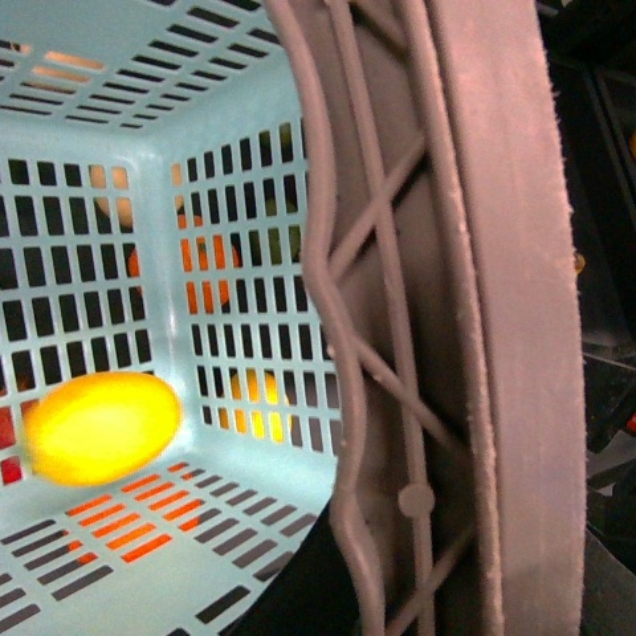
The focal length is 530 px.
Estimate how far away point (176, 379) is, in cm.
34.4
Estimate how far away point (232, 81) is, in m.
0.265
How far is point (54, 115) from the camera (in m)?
0.270
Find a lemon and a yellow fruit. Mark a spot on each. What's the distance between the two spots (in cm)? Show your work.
Lemon: pixel (276, 429), depth ≈ 31.9 cm
Yellow fruit: pixel (102, 424), depth ≈ 28.0 cm
Difference in the image plane ≈ 8.5 cm
Depth difference = 31.9 − 28.0 = 3.9 cm
Distance = √(difference in the image plane² + depth difference²) = √(8.5² + 3.9²) = 9.4 cm
